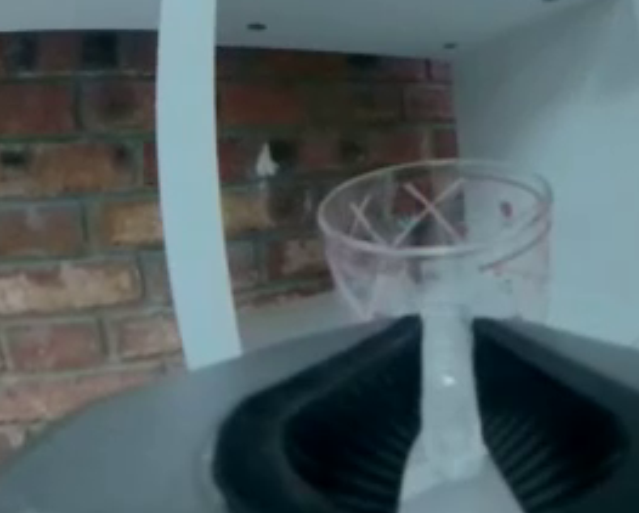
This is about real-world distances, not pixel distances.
Between pixel <156, 341> and pixel <212, 353>, the distance is 34.8 cm.
The range from the camera to pixel <506, 98> is 29.6 cm.
From the lens, pixel <596, 178> is about 23.2 cm away.
Measured in 3D, the distance from pixel <431, 64> to pixel <256, 168> is 28.0 cm.
